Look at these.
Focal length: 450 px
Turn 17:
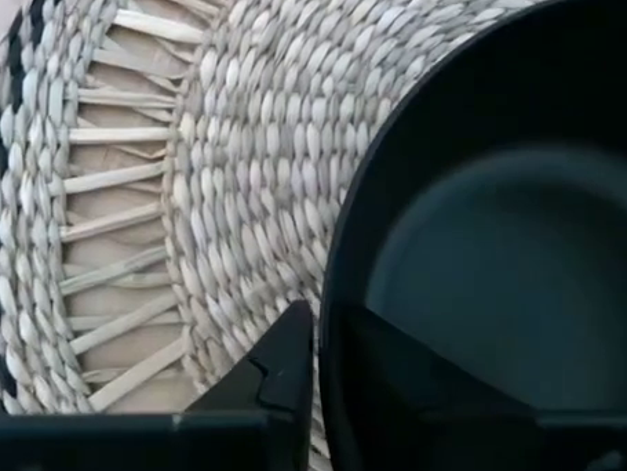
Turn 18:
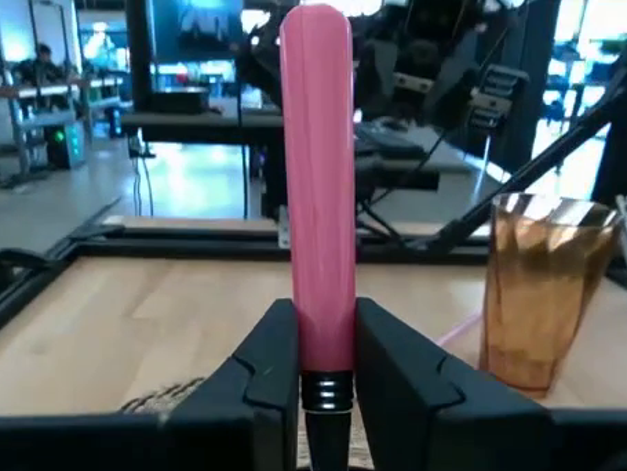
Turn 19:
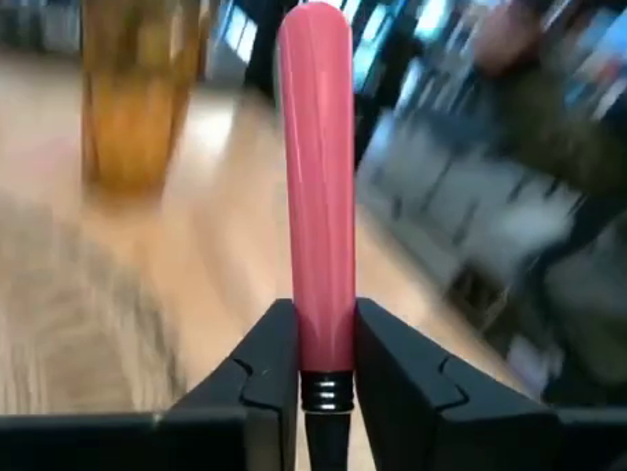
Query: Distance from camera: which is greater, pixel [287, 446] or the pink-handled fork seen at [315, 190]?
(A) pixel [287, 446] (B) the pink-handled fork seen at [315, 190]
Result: B
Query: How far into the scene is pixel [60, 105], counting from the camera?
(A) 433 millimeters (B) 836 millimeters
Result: A
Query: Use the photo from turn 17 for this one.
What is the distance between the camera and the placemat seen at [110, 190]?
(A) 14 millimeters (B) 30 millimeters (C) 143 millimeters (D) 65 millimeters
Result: C
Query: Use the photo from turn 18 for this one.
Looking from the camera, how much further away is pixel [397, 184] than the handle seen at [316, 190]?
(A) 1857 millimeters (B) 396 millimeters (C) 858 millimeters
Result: C
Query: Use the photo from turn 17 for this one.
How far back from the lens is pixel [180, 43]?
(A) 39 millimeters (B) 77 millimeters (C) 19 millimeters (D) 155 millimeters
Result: D
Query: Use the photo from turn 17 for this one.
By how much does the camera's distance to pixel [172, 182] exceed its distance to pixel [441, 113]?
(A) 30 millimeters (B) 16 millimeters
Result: A
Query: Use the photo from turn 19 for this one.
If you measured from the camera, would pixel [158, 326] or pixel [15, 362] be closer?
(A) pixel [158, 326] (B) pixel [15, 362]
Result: B
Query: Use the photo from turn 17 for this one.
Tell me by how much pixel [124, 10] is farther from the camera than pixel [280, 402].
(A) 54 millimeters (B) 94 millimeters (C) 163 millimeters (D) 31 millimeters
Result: B
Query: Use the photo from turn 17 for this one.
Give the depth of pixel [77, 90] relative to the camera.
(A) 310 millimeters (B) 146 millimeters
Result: B
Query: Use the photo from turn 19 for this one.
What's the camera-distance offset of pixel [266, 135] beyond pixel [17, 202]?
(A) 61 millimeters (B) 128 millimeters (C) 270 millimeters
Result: C
